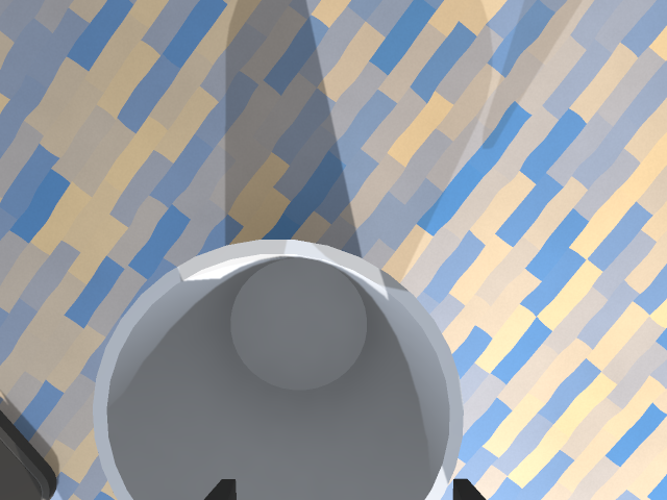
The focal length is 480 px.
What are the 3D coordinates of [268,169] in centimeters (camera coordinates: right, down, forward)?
(-2.3, -2.9, 17.1)

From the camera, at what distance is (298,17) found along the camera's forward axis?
0.164 metres

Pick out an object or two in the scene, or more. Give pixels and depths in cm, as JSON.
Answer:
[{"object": "cup", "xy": [278, 382], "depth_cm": 17.7}]

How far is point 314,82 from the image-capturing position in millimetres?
167

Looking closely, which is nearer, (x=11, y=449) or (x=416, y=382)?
(x=416, y=382)

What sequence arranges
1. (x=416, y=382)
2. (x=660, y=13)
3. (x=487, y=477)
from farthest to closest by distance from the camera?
(x=487, y=477)
(x=660, y=13)
(x=416, y=382)

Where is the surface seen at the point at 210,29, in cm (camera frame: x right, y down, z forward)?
(-4.2, -7.5, 16.4)

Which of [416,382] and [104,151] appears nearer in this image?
[416,382]

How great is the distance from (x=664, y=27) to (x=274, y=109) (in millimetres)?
138

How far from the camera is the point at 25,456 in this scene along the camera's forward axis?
0.177 m

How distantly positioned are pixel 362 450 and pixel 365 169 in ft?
0.304

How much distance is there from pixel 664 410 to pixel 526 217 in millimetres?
94

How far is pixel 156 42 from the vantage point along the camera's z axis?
0.539 feet

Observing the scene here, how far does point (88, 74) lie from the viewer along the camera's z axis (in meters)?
0.166

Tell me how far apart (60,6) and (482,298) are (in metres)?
0.179

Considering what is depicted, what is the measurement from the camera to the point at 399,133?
17.0 cm

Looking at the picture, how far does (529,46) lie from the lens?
0.166 m

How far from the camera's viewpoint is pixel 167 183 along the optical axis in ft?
0.561
